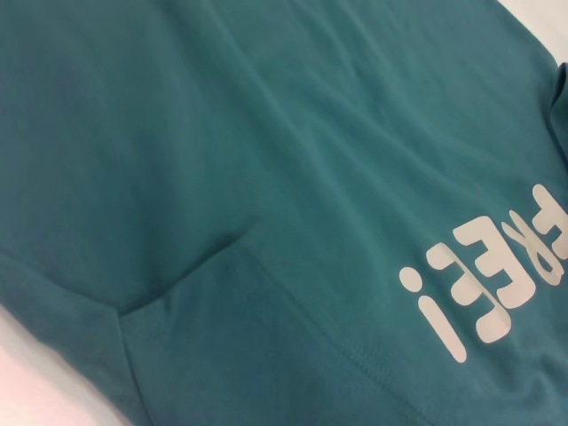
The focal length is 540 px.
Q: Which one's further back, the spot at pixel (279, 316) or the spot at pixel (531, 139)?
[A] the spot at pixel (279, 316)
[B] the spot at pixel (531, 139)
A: [B] the spot at pixel (531, 139)
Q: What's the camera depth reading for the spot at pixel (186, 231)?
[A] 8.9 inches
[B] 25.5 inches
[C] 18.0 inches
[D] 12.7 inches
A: [A] 8.9 inches
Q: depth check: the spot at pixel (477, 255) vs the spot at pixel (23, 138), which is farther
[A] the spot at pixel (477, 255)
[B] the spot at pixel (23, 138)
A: [A] the spot at pixel (477, 255)
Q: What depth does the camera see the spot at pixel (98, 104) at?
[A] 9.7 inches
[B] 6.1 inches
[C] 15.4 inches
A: [A] 9.7 inches
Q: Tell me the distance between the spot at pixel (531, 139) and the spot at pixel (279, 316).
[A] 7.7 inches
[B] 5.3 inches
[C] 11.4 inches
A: [C] 11.4 inches
